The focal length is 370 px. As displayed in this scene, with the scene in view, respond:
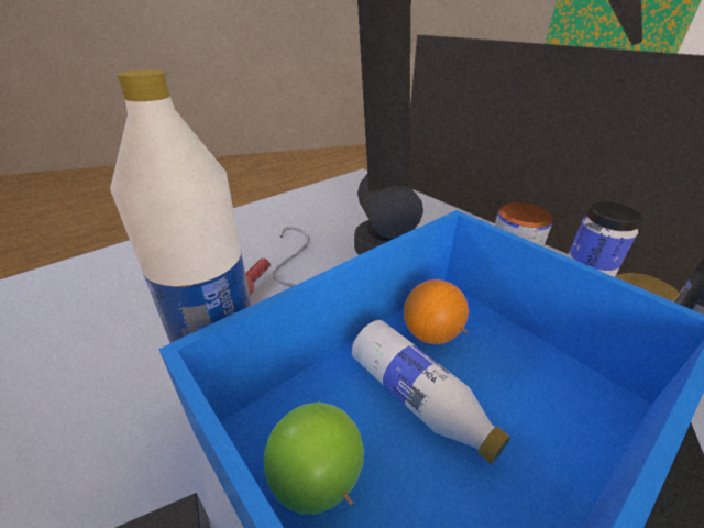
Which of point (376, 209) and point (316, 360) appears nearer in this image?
point (316, 360)

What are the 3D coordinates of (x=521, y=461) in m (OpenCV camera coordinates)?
(0.160, 0.185, 0.345)

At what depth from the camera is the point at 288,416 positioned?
0.983 ft

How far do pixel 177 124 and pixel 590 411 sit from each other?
47.6cm

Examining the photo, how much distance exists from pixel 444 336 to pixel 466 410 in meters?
0.105

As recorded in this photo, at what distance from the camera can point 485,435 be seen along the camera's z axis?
325 millimetres

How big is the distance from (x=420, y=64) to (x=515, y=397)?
2.765 feet

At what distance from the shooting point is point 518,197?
0.867 metres

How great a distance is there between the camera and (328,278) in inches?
15.08

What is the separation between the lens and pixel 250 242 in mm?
664

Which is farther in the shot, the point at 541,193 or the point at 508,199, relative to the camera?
the point at 508,199

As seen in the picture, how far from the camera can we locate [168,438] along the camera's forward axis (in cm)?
36.2

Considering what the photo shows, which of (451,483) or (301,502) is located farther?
(451,483)

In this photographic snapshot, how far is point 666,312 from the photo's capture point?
0.355 metres

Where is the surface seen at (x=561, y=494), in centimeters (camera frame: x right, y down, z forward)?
(18.4, 20.2, 32.2)

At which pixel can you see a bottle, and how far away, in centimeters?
[176, 211], 27.6 centimeters

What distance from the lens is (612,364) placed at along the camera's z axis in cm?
41.4

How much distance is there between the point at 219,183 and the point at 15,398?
0.346 m
